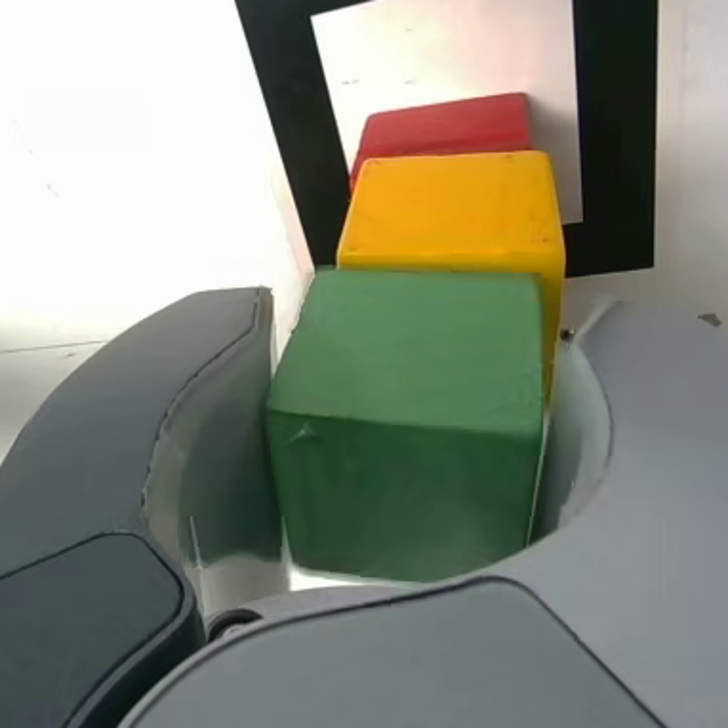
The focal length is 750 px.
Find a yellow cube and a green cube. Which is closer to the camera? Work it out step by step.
Yellow cube: at (452, 212), depth ≈ 13.8 cm
Green cube: at (406, 397), depth ≈ 10.4 cm
Comparison: 10.4 < 13.8
Closer: green cube
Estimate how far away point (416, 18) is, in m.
0.18
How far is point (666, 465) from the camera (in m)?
0.07
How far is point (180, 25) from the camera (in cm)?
19.7
